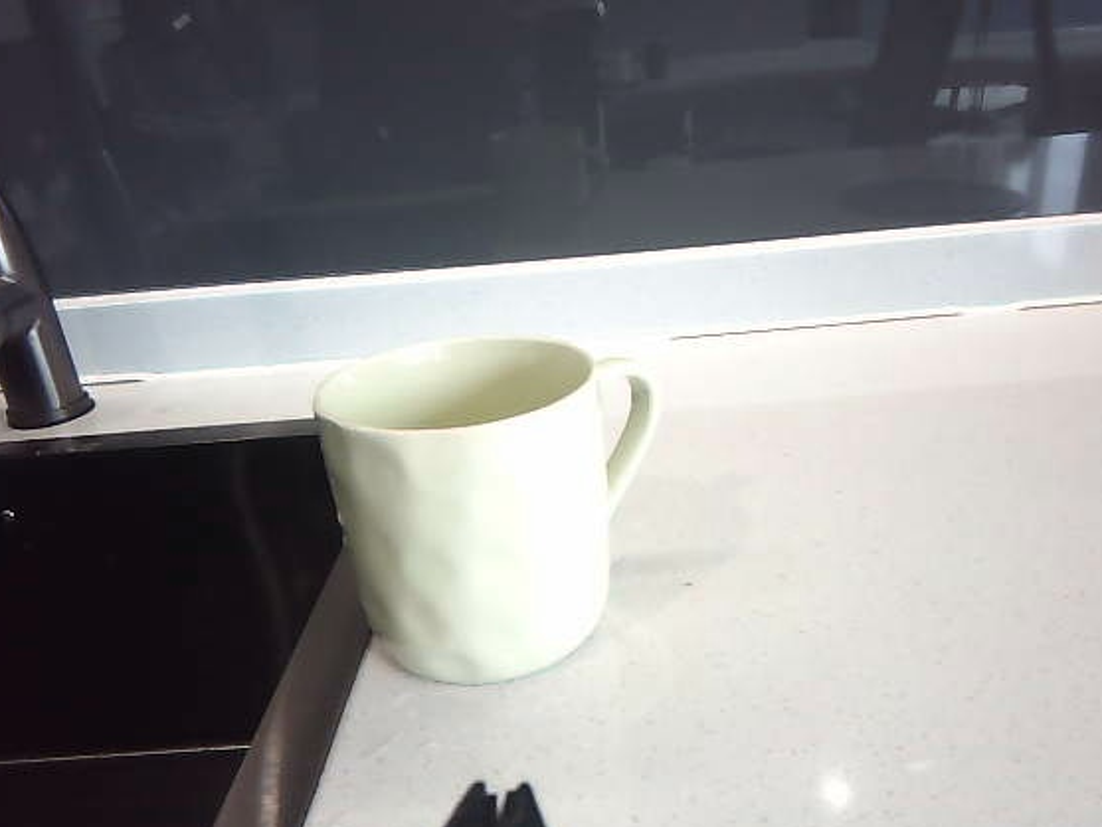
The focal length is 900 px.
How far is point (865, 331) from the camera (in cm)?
58.4
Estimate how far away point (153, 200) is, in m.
0.580
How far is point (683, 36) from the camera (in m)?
0.545
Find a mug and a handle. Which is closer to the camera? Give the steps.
Mug: at (479, 489), depth ~ 25.4 cm
Handle: at (632, 444), depth ~ 33.9 cm
Depths: 25.4 < 33.9
Closer: mug
